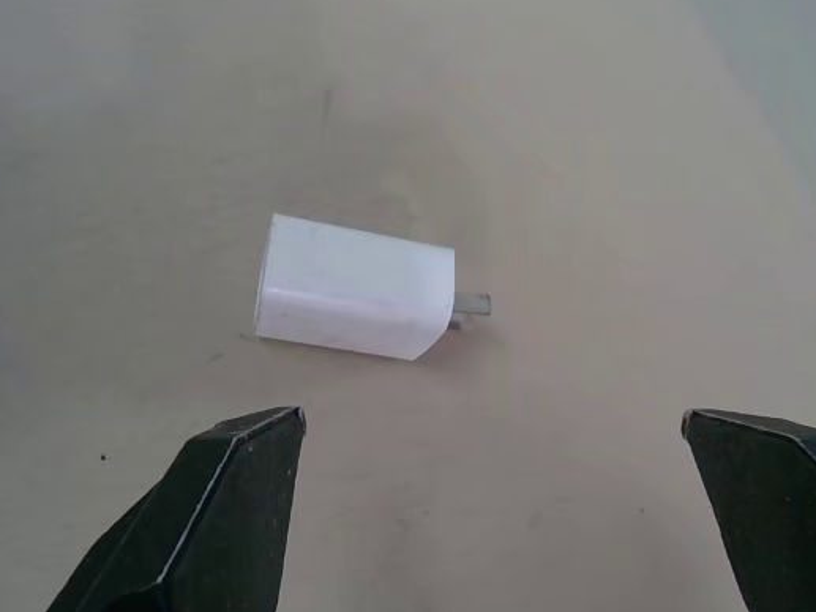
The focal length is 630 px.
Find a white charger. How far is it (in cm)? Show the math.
Position in the image: (355, 289)
Opposite edges: (365, 350), (384, 235)
Size in pixels = √((384 − 365)² + (350 − 235)²) = 117 px
Physical size ≈ 2.8 cm
Depth = focal length × physical size ÷ size in pixels = 630 × 2.8 ÷ 117 = 15.1 cm
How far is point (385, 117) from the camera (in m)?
0.186
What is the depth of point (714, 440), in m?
0.093
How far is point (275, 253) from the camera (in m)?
0.138
